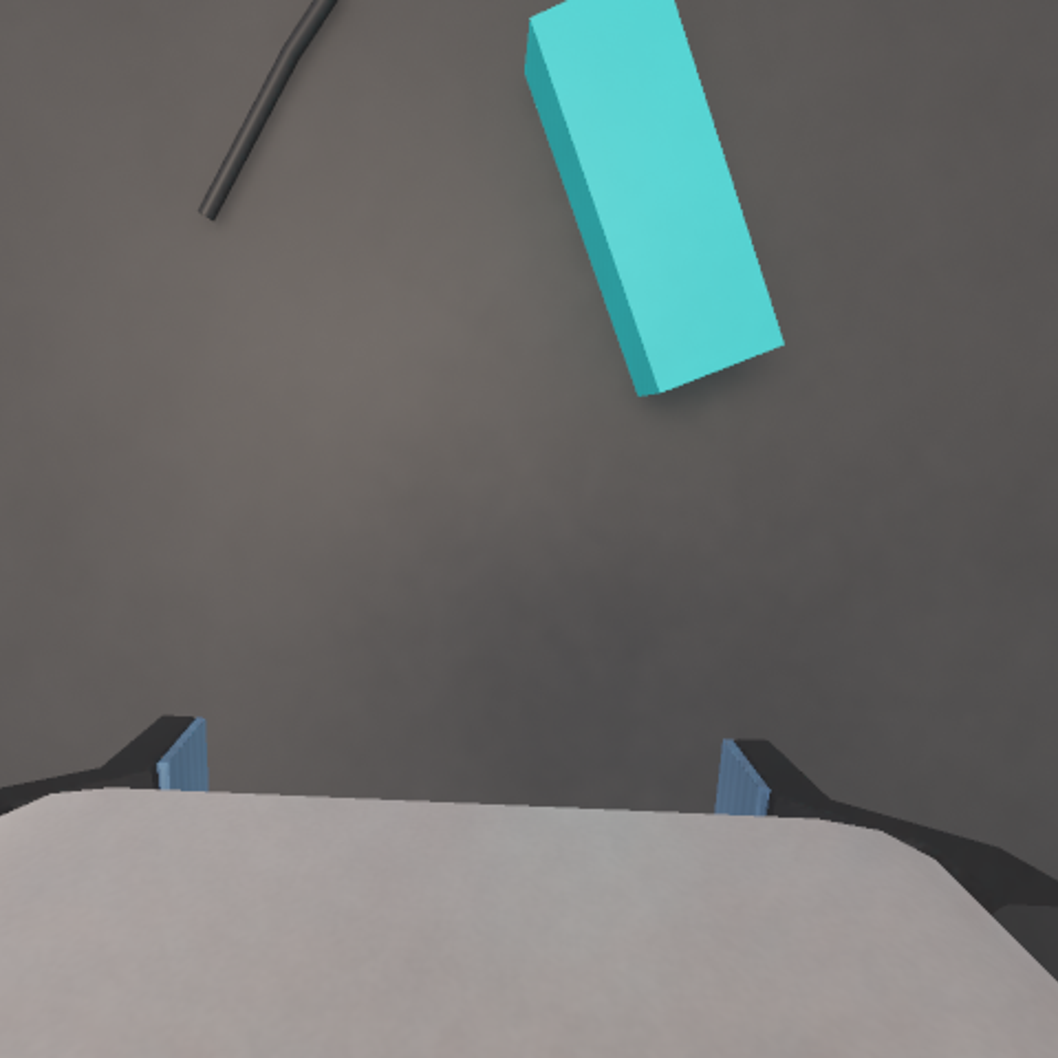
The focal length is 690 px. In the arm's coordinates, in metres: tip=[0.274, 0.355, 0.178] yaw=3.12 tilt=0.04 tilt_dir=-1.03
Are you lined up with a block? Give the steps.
Block: at (649, 188)
Going straight down, the gripper lands at: (474, 593)
Error right in the image ≈ 0.051 m
Error up in the image ≈ 0.140 m
Image right, in the arm's axes = (cos(yaw), sin(yaw)) = (cos(3.12), sin(3.12)) = (-1.000, 0.022)
Image up, in the arm's axes = (-sin(yaw), cos(yaw)) = (-0.022, -1.000)
Move = error right × image right + error up × image up = 0.051 × (-1.000, 0.022) + 0.140 × (-0.022, -1.000) = (-0.054, -0.139) m
Target = tip + move = (0.274, 0.355) + (-0.054, -0.139) = (0.220, 0.216) m
Length of the move = √((-0.054)² + (-0.139)²) = 0.149 m
Lined up (within 0.02 m)? 0.149 ≥ 0.02, so no
